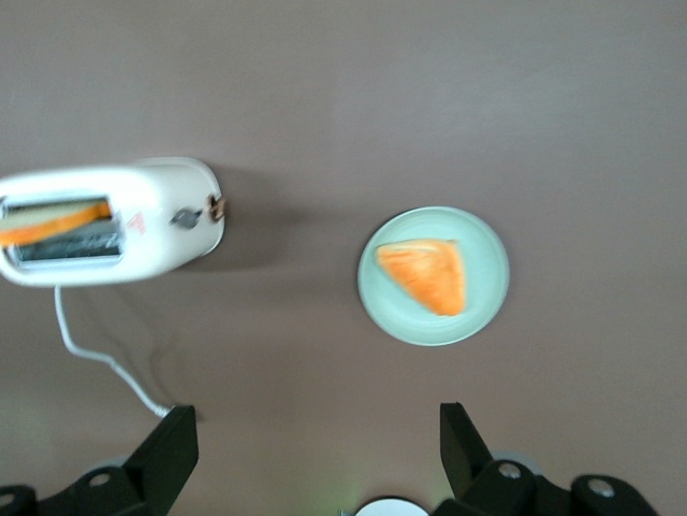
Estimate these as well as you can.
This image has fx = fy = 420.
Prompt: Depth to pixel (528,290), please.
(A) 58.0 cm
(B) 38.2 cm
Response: (A)

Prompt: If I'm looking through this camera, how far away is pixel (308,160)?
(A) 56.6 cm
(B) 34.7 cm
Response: (A)

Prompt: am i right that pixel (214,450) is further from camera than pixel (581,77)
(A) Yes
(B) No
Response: (A)

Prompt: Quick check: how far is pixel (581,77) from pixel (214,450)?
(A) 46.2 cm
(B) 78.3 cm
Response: (B)

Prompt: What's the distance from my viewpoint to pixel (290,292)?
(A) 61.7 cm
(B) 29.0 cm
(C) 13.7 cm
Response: (A)

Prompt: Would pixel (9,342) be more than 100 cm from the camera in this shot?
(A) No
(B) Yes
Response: (A)

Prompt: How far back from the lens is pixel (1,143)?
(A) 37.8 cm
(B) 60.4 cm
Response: (B)

